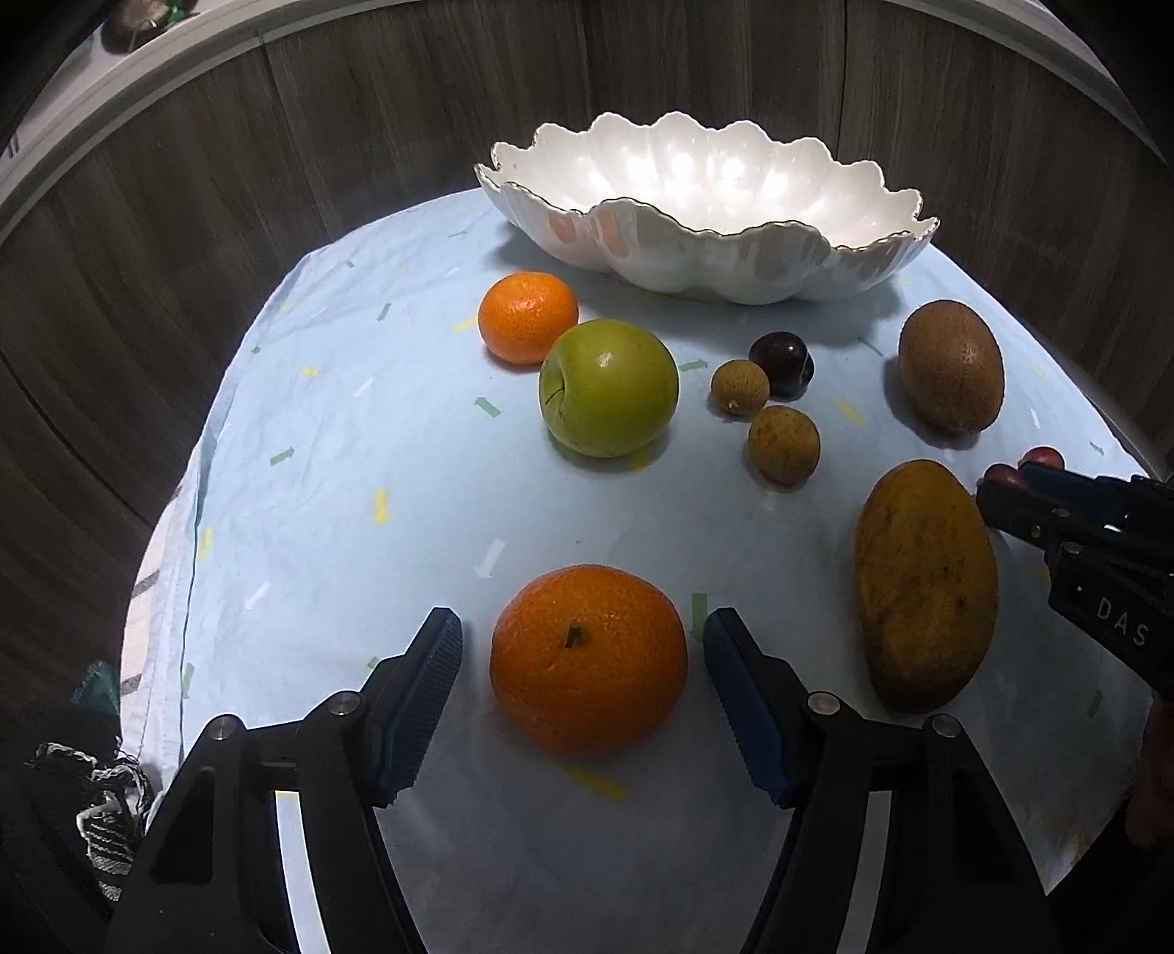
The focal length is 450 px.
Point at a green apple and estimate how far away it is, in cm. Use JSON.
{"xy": [609, 385], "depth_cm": 13.1}
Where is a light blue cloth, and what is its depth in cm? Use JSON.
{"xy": [376, 475], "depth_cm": 16.4}
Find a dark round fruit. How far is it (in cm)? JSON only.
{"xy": [780, 352], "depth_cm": 15.7}
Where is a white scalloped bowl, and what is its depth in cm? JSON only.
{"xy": [679, 207], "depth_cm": 28.6}
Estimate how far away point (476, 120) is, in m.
0.410
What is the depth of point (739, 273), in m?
0.161
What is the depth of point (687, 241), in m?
0.151
